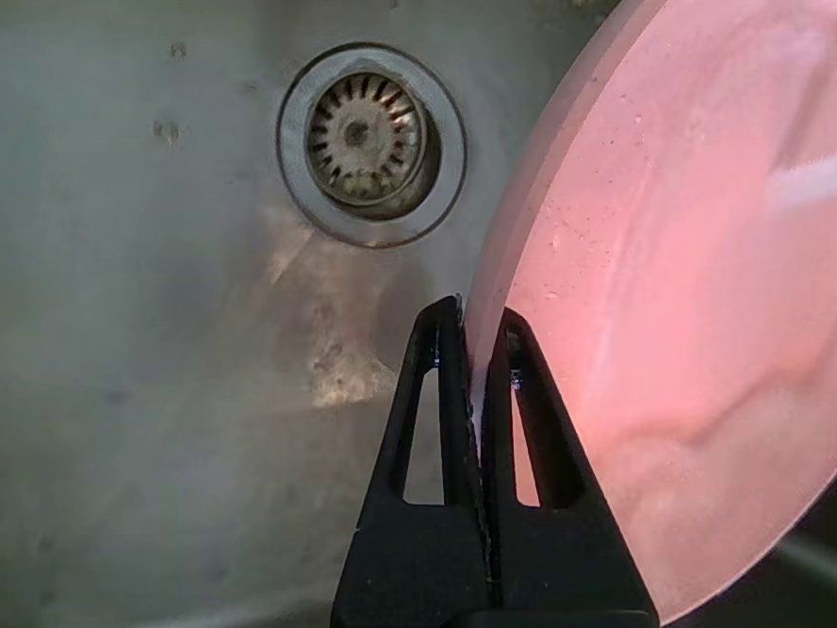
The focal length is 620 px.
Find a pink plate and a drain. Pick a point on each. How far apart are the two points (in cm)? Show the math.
Pink plate: at (730, 319), depth ~ 18.4 cm
Drain: at (370, 135), depth ~ 38.7 cm
Offset across the image ~ 17.3 cm
Depth offset = 38.7 - 18.4 = 20.3 cm
Distance = sqrt(offset across the image**2 + depth offset**2) = sqrt(17.3**2 + 20.3**2) = 26.7 cm
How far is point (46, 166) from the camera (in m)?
0.319
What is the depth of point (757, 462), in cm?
20.8
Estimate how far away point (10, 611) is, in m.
0.313
